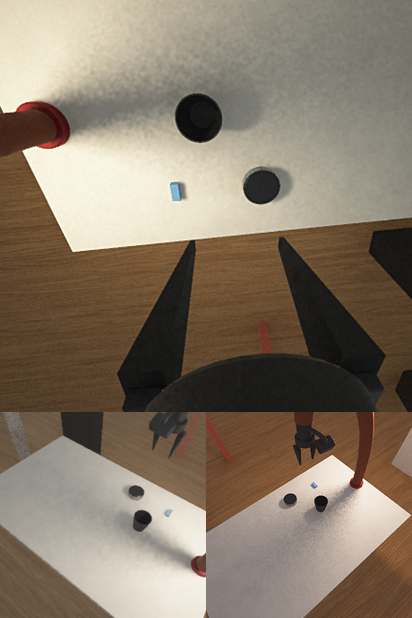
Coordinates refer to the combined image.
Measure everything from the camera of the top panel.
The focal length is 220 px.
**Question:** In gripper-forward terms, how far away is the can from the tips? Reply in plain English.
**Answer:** Estimated 0.327 m.

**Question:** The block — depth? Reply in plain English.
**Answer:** The camera is 0.512 m from the block.

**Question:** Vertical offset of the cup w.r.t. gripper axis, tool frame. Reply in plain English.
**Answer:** Moving 0.052 m up aligns it.

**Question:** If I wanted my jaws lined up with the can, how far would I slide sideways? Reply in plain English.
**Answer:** Approximately 0.075 m right.

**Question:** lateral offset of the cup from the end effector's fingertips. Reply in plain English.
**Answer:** Around 0.056 m left.

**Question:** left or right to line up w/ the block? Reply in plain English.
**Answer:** Easy: left.

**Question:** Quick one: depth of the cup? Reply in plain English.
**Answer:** About 0.461 m from the camera.

